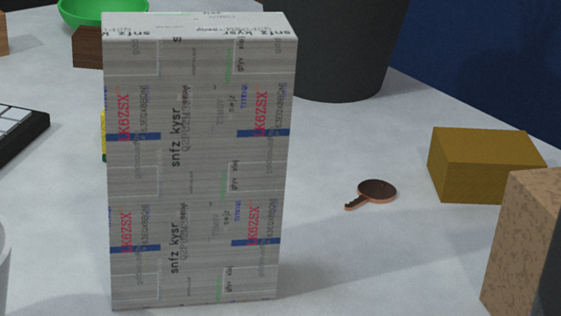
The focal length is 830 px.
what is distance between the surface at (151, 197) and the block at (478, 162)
0.246 m
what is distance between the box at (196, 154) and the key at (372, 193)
0.195 m
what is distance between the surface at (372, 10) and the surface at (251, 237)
0.277 m
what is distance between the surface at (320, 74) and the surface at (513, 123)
0.390 m
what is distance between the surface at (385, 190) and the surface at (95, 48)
0.300 m
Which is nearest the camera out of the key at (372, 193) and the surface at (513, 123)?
the key at (372, 193)
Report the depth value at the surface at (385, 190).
0.587 m
